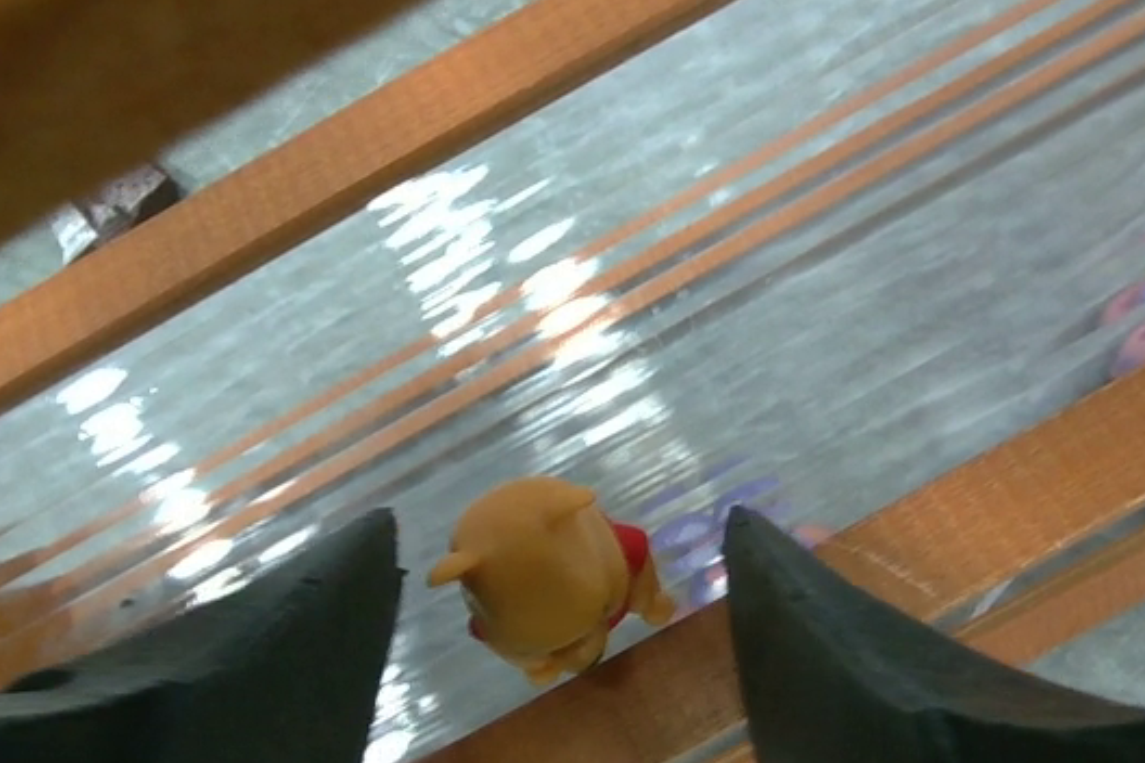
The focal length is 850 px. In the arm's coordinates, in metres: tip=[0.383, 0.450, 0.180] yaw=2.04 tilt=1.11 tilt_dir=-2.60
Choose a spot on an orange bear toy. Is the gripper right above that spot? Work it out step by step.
Orange bear toy: at (543, 571)
Spot straight below the gripper: (560, 529)
Error right in the image ~ 0.003 m
Error up in the image ~ -0.008 m
Image right, in the arm's axes = (cos(yaw), sin(yaw)) = (cos(2.04), sin(2.04)) = (-0.452, 0.892)
Image up, in the arm's axes = (-sin(yaw), cos(yaw)) = (-0.892, -0.452)
Move = error right * image right + error up * image up = 0.003 * (-0.452, 0.892) + (-0.008) * (-0.892, -0.452) = (0.006, 0.006) m
Target = tip + move = (0.383, 0.450) + (0.006, 0.006) = (0.389, 0.456) m
Length of the move = sqrt(0.006**2 + 0.006**2) = 0.008 m
Lined up (within 0.02 m)? 0.008 < 0.02, so yes
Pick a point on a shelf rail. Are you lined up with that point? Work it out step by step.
Shelf rail: at (597, 712)
Spot straight below the gripper: (560, 529)
Error right in the image ~ 0.006 m
Error up in the image ~ -0.031 m
Image right, in the arm's axes = (cos(yaw), sin(yaw)) = (cos(2.04), sin(2.04)) = (-0.452, 0.892)
Image up, in the arm's axes = (-sin(yaw), cos(yaw)) = (-0.892, -0.452)
Move = error right * image right + error up * image up = 0.006 * (-0.452, 0.892) + (-0.031) * (-0.892, -0.452) = (0.025, 0.019) m
Target = tip + move = (0.383, 0.450) + (0.025, 0.019) = (0.408, 0.469) m
Length of the move = sqrt(0.025**2 + 0.019**2) = 0.031 m
Lined up (within 0.02 m)? 0.031 >= 0.02, so no
